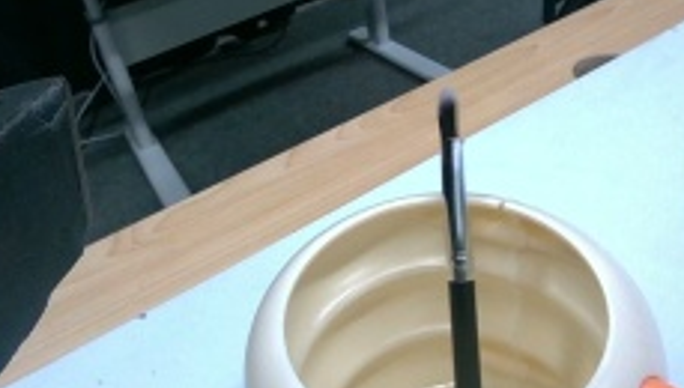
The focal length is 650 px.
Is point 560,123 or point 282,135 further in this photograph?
point 282,135

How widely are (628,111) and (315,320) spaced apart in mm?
272

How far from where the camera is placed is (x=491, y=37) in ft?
6.22

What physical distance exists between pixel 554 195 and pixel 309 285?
190 mm

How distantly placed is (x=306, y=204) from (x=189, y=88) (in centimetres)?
169.0

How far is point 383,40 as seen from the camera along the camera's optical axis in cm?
191.0

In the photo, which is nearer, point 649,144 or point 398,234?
point 398,234

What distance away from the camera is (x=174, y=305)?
321 mm

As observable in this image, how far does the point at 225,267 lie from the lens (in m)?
0.36

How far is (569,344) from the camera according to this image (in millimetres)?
190

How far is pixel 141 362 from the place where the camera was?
29.7 cm

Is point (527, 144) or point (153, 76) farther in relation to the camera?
point (153, 76)

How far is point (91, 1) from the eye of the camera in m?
1.43

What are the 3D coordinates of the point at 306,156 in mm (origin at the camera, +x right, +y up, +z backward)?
(-24, 26, -440)

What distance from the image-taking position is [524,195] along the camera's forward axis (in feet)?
1.12

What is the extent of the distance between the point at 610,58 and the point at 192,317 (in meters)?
0.35

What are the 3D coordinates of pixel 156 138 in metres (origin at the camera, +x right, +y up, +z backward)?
(-0.505, 0.152, -1.768)
